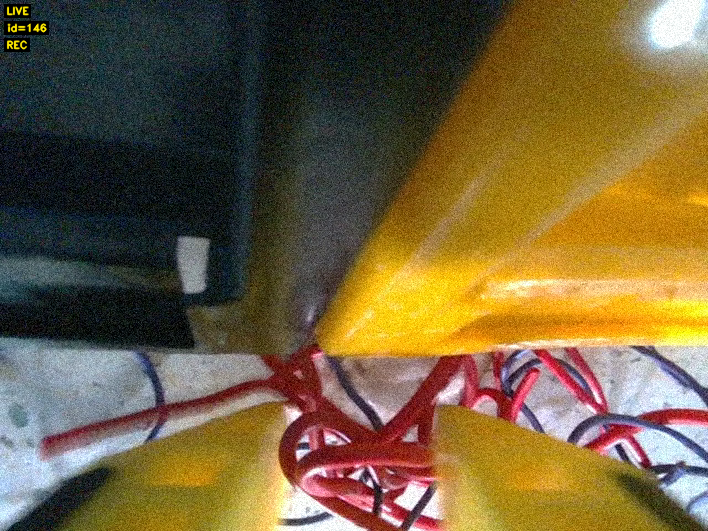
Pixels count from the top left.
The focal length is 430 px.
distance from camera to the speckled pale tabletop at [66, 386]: 3.5 inches
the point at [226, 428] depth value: 3.0 inches
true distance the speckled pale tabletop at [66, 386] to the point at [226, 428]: 1.5 inches
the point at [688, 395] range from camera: 5.1 inches
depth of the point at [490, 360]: 4.3 inches
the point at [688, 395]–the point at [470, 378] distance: 3.0 inches
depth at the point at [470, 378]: 4.3 inches
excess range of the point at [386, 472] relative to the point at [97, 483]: 1.6 inches
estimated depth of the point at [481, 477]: 2.5 inches
